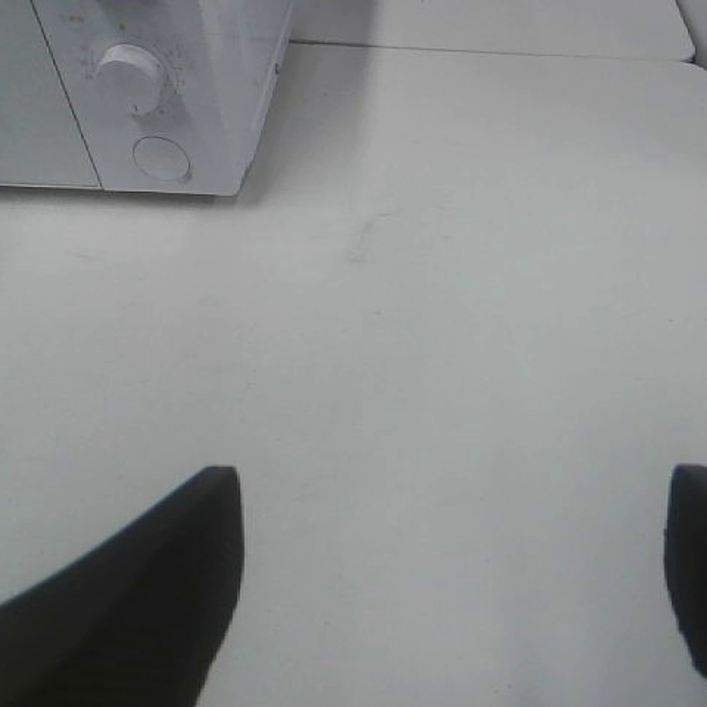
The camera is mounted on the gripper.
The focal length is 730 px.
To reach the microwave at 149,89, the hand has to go left.
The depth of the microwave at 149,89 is 43.4 centimeters.
